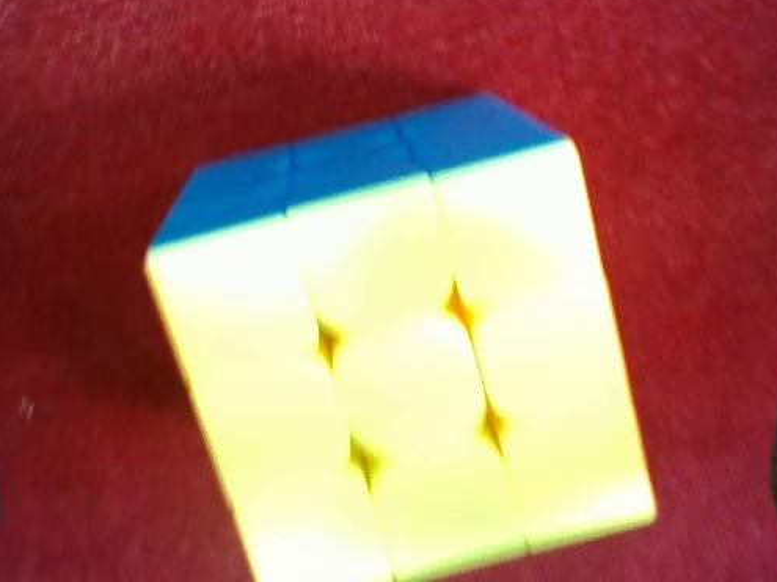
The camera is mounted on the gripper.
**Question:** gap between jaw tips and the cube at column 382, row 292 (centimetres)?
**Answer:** 1.7

